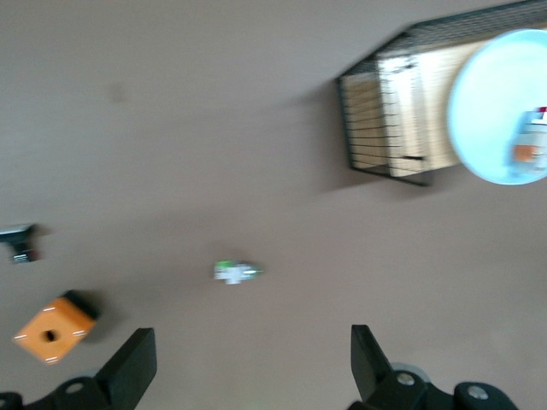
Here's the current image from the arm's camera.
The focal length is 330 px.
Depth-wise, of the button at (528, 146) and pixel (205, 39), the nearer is the button at (528, 146).
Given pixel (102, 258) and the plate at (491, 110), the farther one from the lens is pixel (102, 258).
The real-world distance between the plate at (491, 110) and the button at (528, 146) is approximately six centimetres.
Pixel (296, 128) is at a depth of fifty-six centimetres.
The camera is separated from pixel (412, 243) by sixty-three centimetres.
